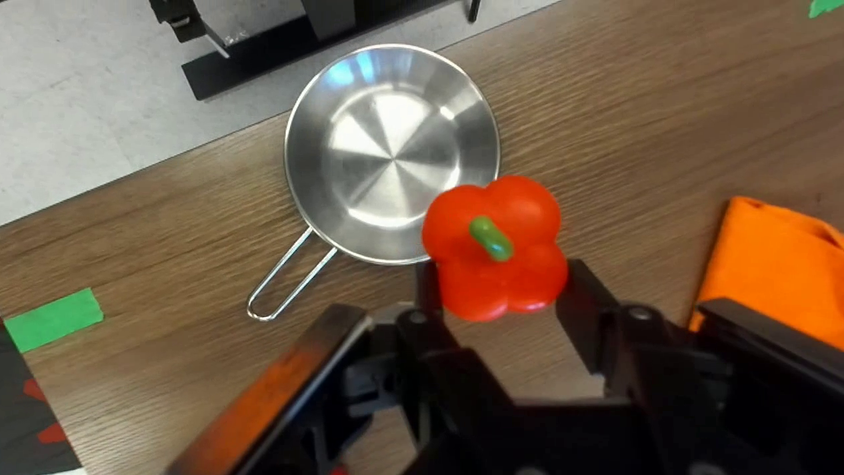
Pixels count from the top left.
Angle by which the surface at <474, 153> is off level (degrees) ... 40 degrees
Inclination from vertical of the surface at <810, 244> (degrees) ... 84 degrees
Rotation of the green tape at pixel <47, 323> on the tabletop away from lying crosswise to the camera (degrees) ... 22 degrees
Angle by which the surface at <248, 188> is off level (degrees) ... 0 degrees
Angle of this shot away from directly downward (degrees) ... 9 degrees
